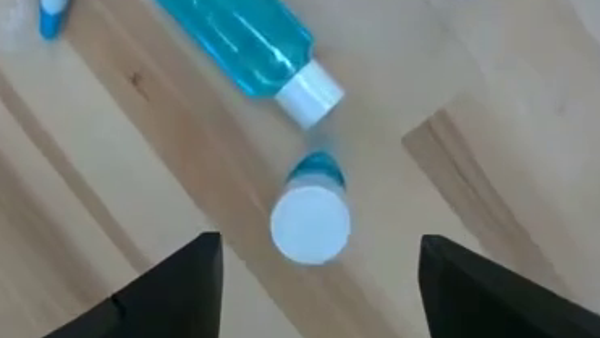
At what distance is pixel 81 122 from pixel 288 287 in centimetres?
12.1

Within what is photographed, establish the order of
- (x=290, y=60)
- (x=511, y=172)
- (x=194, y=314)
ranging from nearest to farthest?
(x=194, y=314) < (x=290, y=60) < (x=511, y=172)

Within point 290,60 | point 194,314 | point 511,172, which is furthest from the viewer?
point 511,172

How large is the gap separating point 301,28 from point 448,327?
5.87 inches

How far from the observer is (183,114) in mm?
230

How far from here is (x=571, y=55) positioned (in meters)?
0.219

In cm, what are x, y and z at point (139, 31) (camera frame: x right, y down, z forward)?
(-7.0, -6.0, 22.5)

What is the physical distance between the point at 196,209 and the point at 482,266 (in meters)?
0.167

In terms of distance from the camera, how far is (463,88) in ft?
0.732

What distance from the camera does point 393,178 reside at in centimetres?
23.0

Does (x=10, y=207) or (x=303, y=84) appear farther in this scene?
(x=10, y=207)

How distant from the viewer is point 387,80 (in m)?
0.224

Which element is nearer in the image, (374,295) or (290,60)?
(290,60)

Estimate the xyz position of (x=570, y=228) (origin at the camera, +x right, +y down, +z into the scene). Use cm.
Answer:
(11.5, 2.6, 23.0)

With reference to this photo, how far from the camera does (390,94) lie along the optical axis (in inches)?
8.85

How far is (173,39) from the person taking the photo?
22.5cm

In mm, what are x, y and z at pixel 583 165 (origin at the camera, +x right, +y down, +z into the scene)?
(119, -1, 226)

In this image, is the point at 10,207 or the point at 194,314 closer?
the point at 194,314

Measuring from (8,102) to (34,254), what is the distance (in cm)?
7.3

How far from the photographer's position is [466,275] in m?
0.085

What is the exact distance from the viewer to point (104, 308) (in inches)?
2.80

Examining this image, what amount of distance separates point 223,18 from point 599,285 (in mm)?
196

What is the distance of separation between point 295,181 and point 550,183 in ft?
0.432
